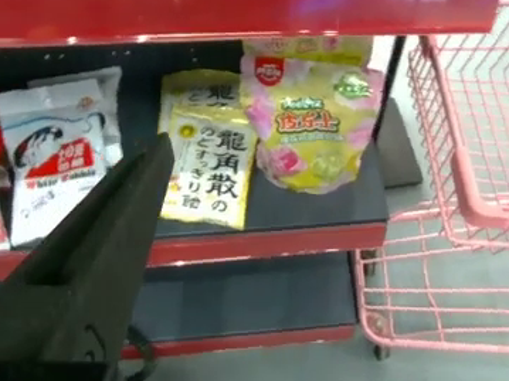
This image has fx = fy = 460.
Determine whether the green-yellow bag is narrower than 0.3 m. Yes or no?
Yes.
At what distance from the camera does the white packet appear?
0.638 m.
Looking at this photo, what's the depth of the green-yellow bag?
0.576 m.
